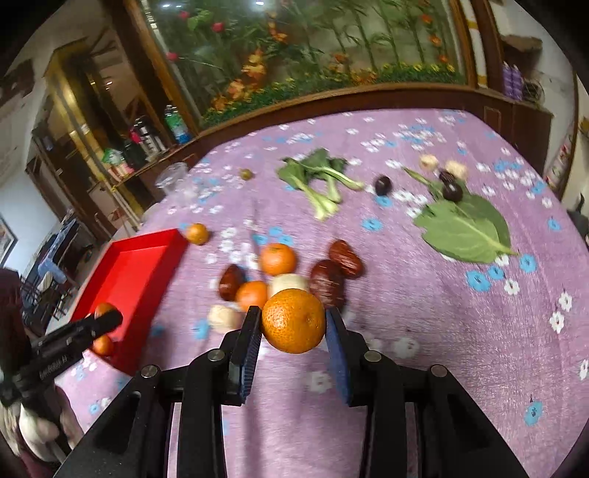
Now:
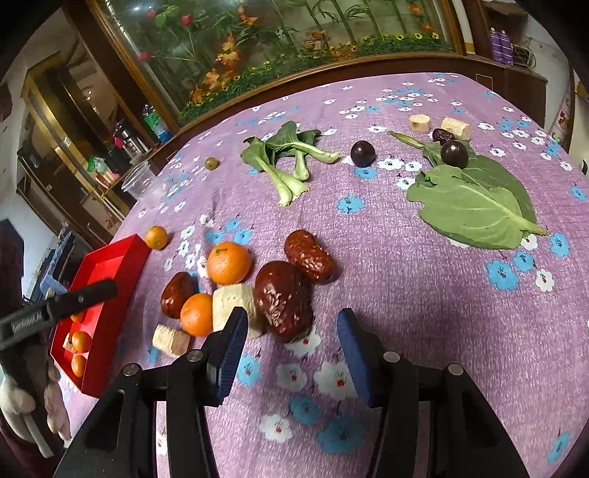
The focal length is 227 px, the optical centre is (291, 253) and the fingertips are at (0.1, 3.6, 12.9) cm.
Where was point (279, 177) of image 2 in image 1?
[315, 196]
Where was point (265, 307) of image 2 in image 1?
[319, 290]
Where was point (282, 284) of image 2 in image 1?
[329, 275]
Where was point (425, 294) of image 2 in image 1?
[423, 290]
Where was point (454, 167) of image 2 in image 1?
[451, 202]
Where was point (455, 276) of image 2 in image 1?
[444, 279]
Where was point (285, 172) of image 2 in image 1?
[319, 193]
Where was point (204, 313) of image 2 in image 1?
[262, 296]
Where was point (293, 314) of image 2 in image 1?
[336, 296]
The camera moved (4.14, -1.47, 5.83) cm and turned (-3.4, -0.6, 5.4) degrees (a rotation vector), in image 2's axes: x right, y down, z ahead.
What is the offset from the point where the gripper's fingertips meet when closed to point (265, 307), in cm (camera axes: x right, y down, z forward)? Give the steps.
Same point in image 1: (319, 290)
Lens distortion: small
Without the rotation = (319, 290) rotated by (3.4, 0.6, -5.4) degrees = (324, 273)
Disparity in x = 324 − 265 = 59 px
Pixels from centre = 324 − 291 = 33 px
Depth = (focal length × move right − pixels from centre × move ahead) ÷ disparity = (227 × 4.14 − 33 × 5.83) ÷ 59 = (939.78 − 192.39) ÷ 59 = 747.39 ÷ 59 = 12.7 cm
Right of the camera = (x − centre x) × depth ÷ focal length = (265 − 291) × 12.7 ÷ 227 = -1.5 cm
Down from the camera = (y − centre y) × depth ÷ focal length = (307 − 253) × 12.7 ÷ 227 = 3.0 cm
From the fingertips = (right, down, depth) − fingertips = (-1.5, 3.0, 12.7) − (0.1, 3.6, 12.9) = (-1.6, -0.6, -0.2) cm
Is that point where the fingertips would close? yes
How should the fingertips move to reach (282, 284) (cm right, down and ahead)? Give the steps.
Same point in image 1: (329, 275)
Lens distortion: small
Without the rotation = (329, 275) rotated by (3.4, 0.6, -5.4) degrees = (333, 258)
Disparity in x = 333 − 282 = 51 px
Pixels from centre = 333 − 291 = 42 px
Depth = (focal length × move right − pixels from centre × move ahead) ÷ disparity = (227 × 4.14 − 42 × 5.83) ÷ 51 = (939.78 − 244.86) ÷ 51 = 694.92 ÷ 51 = 13.6 cm
Right of the camera = (x − centre x) × depth ÷ focal length = (282 − 291) × 13.6 ÷ 227 = -0.5 cm
Down from the camera = (y − centre y) × depth ÷ focal length = (284 − 253) × 13.6 ÷ 227 = 1.9 cm
From the fingertips = (right, down, depth) − fingertips = (-0.5, 1.9, 13.6) − (0.1, 3.6, 12.9) = (-0.6, -1.7, 0.7) cm
Is that point where the fingertips would close? maybe
